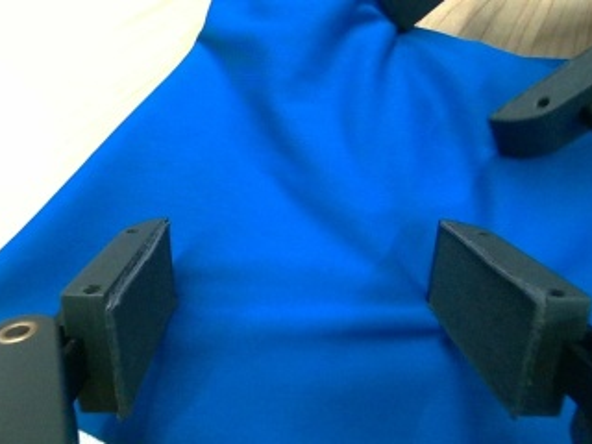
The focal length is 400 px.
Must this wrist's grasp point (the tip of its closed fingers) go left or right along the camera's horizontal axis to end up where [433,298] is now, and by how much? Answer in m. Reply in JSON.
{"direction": "right", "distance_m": 0.029}

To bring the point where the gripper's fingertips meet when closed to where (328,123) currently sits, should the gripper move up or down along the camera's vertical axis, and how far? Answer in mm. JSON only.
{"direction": "up", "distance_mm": 41}

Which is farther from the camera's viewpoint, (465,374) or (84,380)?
(465,374)

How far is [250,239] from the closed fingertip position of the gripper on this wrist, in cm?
1.5

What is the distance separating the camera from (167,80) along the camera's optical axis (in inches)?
5.58

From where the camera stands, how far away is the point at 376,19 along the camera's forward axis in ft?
0.513

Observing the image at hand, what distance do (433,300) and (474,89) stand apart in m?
0.087

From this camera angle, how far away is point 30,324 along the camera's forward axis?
5.9 centimetres

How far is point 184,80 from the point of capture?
14.2 centimetres

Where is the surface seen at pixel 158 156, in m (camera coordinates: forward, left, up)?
(0.126, 0.044, 0.021)

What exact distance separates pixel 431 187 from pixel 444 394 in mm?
64

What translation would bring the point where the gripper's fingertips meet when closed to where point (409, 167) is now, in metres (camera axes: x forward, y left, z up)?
(0.017, -0.034, 0.025)

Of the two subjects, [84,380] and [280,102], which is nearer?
[84,380]

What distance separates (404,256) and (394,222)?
0.046 feet

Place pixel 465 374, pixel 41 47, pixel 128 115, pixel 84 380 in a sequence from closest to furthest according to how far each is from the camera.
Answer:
pixel 84 380, pixel 465 374, pixel 128 115, pixel 41 47

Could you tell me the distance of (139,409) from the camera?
8.5 cm

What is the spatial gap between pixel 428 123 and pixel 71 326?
0.403 ft

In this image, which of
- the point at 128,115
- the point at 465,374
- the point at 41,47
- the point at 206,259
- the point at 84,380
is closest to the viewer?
the point at 84,380

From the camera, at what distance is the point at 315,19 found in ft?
0.491

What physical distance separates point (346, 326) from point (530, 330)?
0.048 m

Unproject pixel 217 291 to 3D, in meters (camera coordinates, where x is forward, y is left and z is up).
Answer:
(0.107, 0.021, -0.019)

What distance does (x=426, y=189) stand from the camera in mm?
128

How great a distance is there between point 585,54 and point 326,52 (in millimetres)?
78

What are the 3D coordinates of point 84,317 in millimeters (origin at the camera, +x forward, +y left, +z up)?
(61, 33, -15)

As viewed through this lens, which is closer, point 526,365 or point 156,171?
point 526,365

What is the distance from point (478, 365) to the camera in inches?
2.99

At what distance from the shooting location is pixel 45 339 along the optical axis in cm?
5.6
